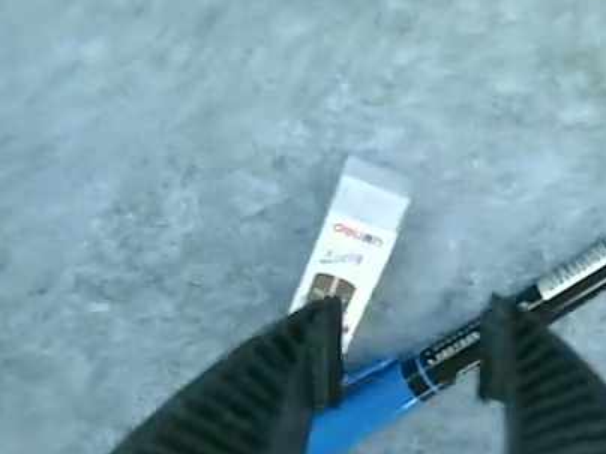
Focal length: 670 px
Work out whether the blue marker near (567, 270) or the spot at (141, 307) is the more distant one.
spot at (141, 307)
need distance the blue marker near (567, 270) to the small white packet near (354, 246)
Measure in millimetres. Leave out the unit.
51
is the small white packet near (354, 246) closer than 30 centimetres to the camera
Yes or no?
Yes
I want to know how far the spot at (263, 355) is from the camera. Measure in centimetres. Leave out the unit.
11.2
